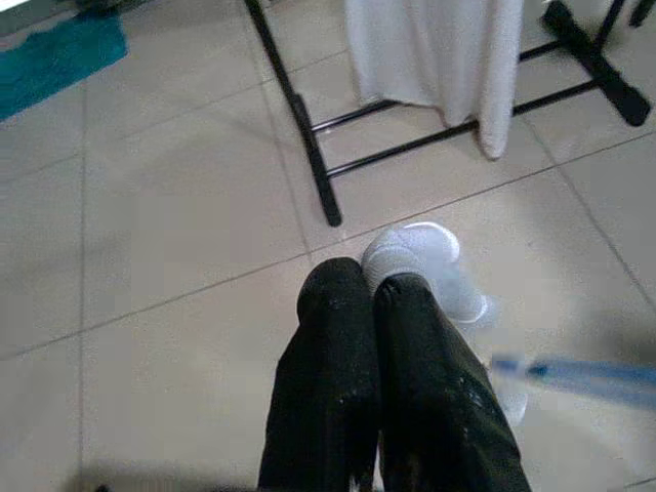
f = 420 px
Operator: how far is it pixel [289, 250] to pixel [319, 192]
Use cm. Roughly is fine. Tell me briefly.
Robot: The actual distance between pixel [289, 250] and pixel [319, 192] is close to 14 centimetres.
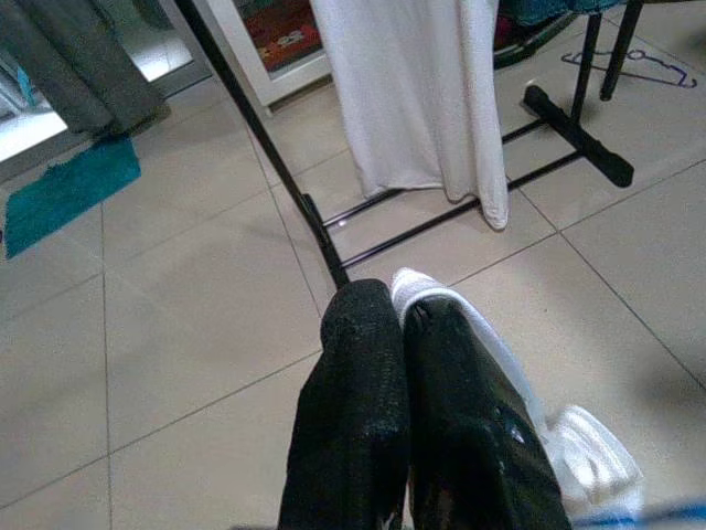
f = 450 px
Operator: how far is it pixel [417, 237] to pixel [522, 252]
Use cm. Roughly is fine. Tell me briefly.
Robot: The actual distance between pixel [417, 237] and pixel [522, 252] is close to 24 centimetres.
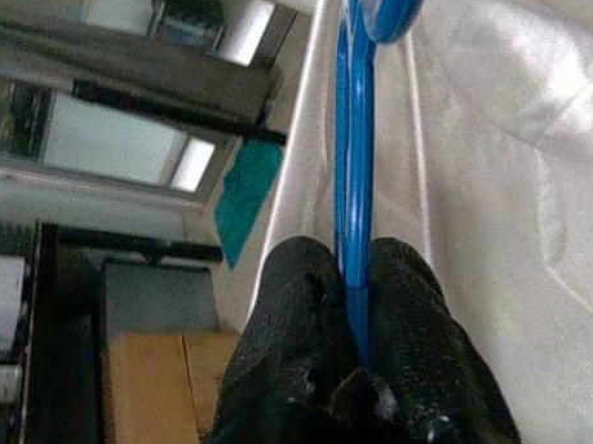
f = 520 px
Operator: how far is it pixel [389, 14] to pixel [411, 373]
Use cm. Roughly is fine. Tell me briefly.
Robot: The actual distance between pixel [389, 14] and pixel [411, 373] is close to 5 centimetres.
